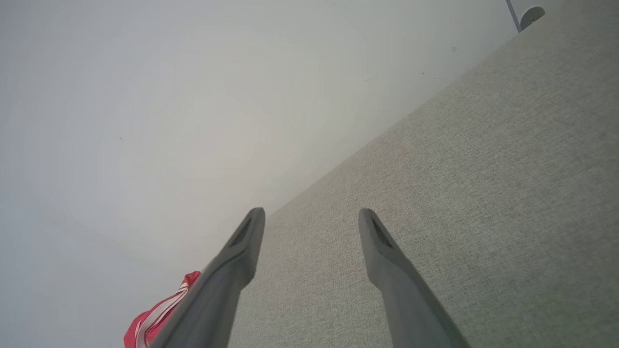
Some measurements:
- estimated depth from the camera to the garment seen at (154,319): 16.4 inches
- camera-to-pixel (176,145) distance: 22.2 inches
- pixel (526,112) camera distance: 7.2 inches
